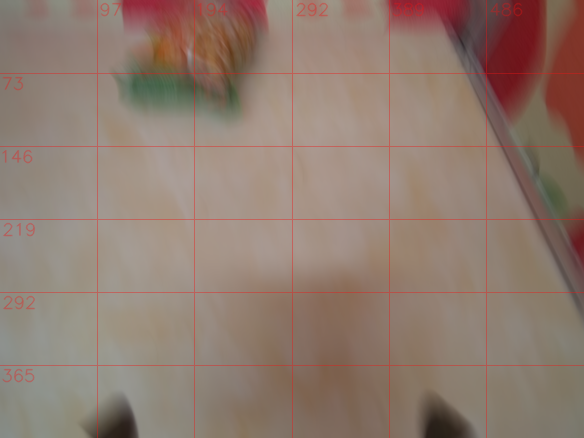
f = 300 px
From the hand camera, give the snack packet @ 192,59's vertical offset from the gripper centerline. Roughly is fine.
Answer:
Up by 12cm
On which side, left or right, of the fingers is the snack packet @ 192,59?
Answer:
Left
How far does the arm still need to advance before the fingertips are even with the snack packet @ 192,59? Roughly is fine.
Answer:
26cm
